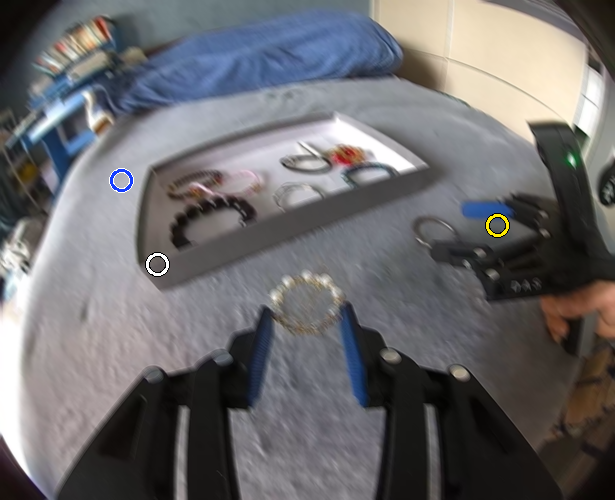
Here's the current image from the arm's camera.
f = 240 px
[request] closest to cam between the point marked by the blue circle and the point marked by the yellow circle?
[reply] the point marked by the yellow circle
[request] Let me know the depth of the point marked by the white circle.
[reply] roughly 147 mm
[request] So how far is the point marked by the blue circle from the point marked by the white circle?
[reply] roughly 304 mm
